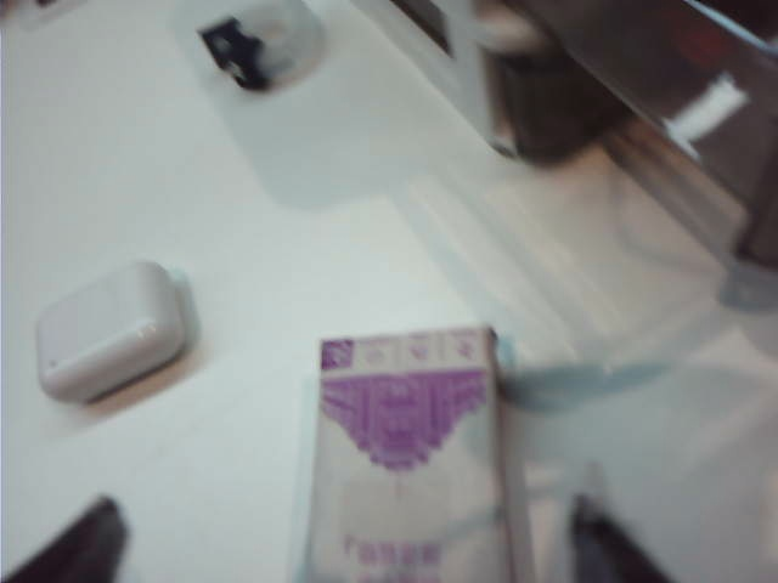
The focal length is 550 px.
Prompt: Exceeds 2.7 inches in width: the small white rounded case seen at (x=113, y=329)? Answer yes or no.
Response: no

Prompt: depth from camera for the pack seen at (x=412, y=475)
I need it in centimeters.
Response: 14.1 centimeters

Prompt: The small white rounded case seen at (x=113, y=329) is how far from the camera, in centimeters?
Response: 19.9 centimeters

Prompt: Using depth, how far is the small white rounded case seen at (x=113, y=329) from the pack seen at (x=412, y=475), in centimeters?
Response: 12.5 centimeters

